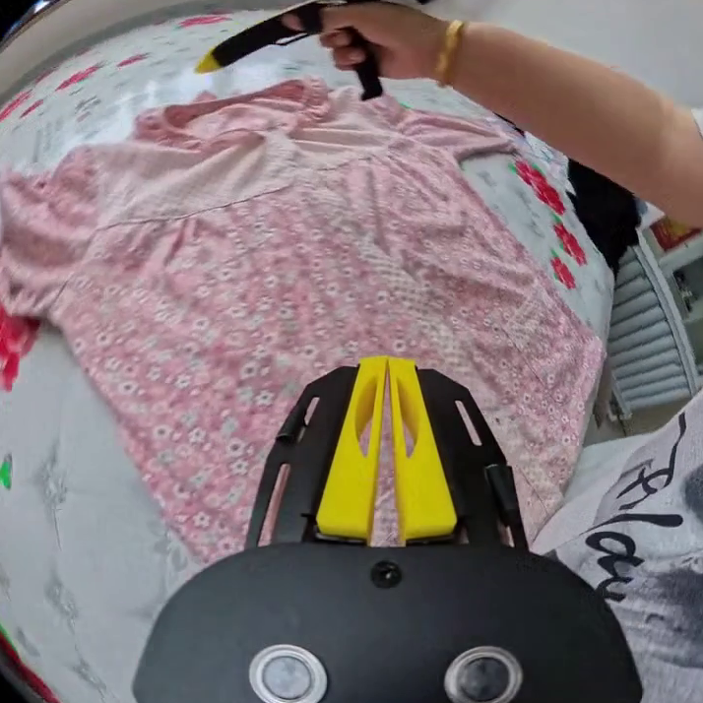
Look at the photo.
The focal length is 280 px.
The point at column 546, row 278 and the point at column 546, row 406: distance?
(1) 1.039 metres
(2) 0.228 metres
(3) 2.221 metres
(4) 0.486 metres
2
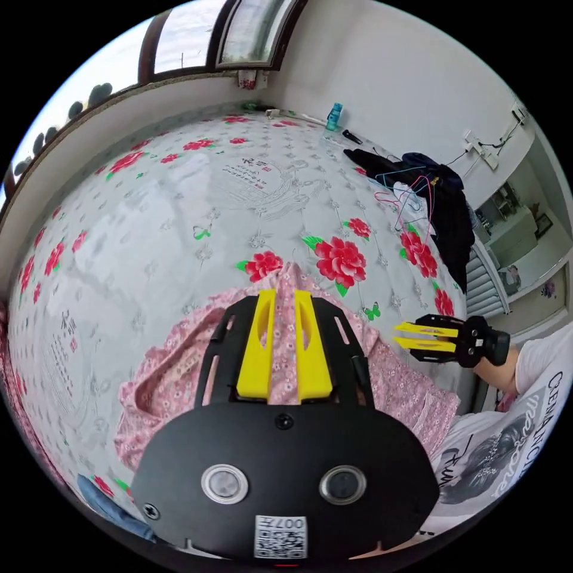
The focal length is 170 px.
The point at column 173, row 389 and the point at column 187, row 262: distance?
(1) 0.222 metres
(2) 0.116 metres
1
